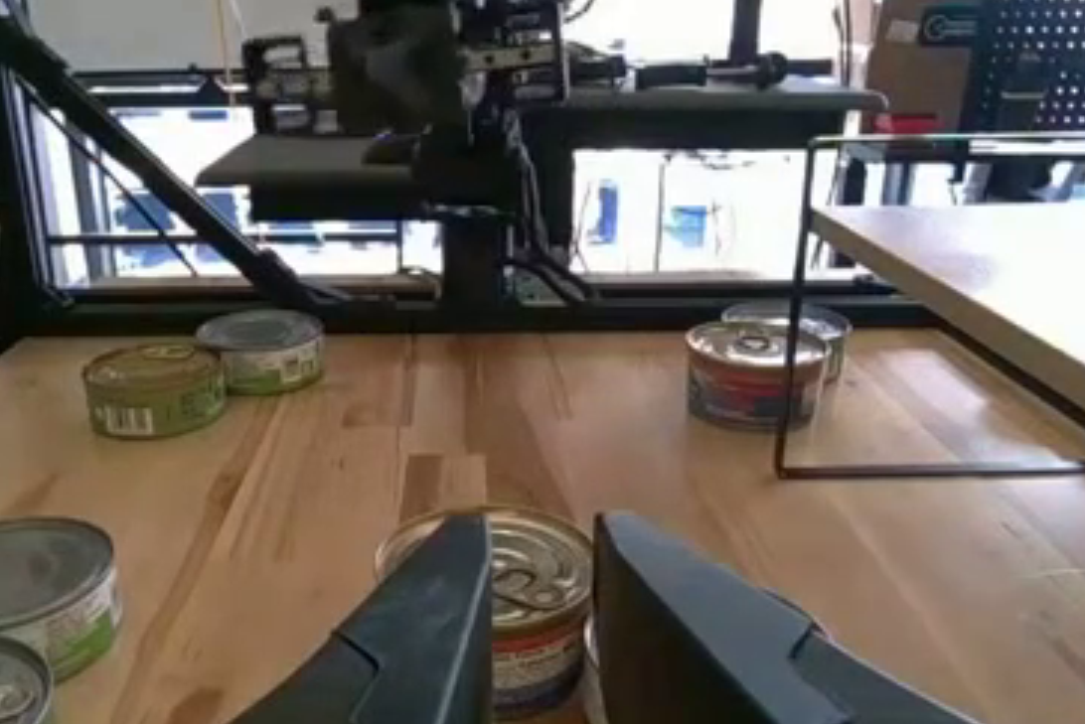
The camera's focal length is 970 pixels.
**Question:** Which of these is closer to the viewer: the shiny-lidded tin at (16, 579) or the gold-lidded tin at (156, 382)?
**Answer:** Should be the shiny-lidded tin.

